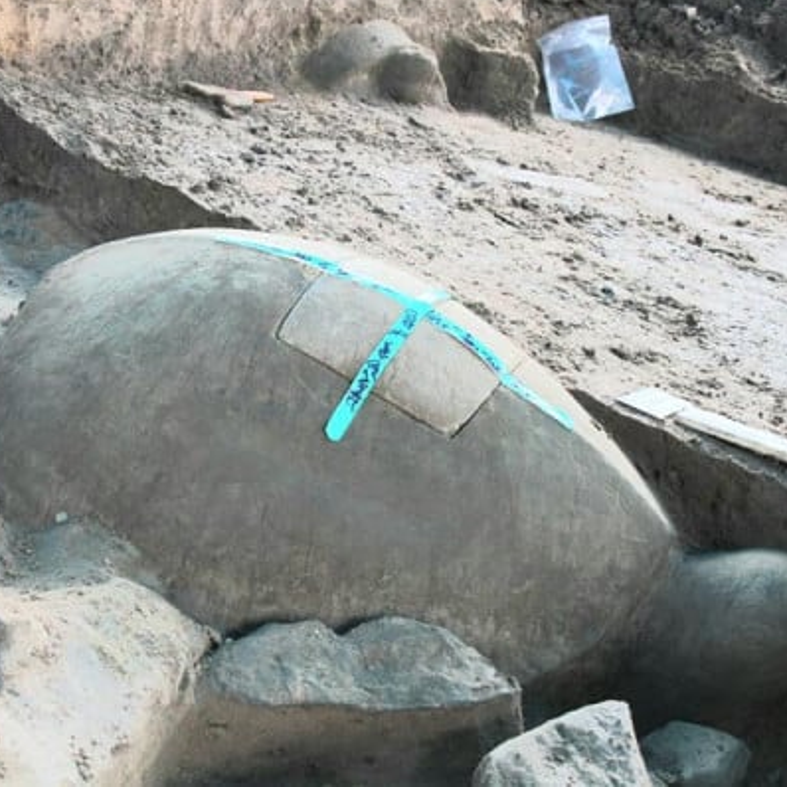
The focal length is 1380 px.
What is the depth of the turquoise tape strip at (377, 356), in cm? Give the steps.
Endpoints: (436, 294), (328, 440)
Real size ~ 41.1 cm
Apparent size = sqrt((436 - 328)**2 + (440 - 294)**2) = 182 px
Depth = focal length * real size / apparent size = 1380 * 41.1 / 182 = 311.6 cm
